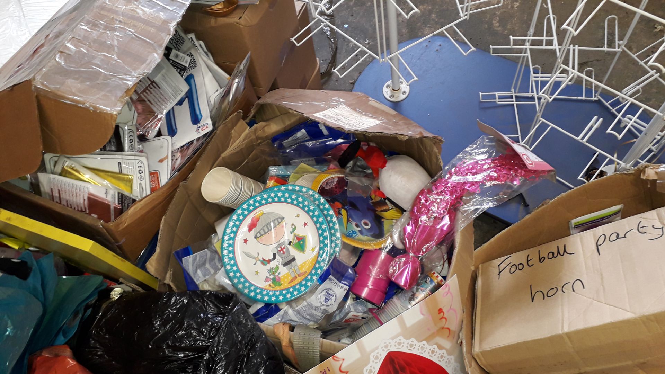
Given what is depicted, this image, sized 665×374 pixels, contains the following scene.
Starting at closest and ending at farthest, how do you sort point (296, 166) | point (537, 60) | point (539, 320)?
1. point (539, 320)
2. point (296, 166)
3. point (537, 60)

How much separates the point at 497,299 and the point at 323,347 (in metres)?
0.33

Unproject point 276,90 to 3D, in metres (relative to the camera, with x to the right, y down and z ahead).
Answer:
(-0.14, -0.24, 1.04)

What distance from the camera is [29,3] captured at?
1166mm

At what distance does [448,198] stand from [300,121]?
1.38 ft

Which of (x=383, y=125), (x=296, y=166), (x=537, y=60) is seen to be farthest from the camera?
(x=537, y=60)

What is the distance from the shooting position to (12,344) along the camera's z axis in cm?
67

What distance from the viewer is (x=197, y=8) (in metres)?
1.03

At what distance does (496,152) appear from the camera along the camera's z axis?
901mm

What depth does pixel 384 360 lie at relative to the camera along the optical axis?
2.40 ft

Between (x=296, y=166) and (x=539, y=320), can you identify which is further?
(x=296, y=166)

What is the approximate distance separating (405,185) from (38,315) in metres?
0.74

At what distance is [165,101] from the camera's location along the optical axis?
1.02 metres

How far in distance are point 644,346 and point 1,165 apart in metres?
1.07

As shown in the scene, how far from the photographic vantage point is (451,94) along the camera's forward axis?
1491 millimetres

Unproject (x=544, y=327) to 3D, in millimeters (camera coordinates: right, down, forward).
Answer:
(330, 219, 662)

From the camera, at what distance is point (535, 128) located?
1.22 m

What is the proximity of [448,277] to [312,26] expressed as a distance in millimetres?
1355

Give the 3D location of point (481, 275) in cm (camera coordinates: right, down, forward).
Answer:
(29, 17, 83)

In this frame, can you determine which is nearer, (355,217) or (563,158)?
(355,217)

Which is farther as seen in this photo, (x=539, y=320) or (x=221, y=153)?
(x=221, y=153)

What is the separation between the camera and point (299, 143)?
1089mm

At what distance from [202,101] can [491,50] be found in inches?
40.5
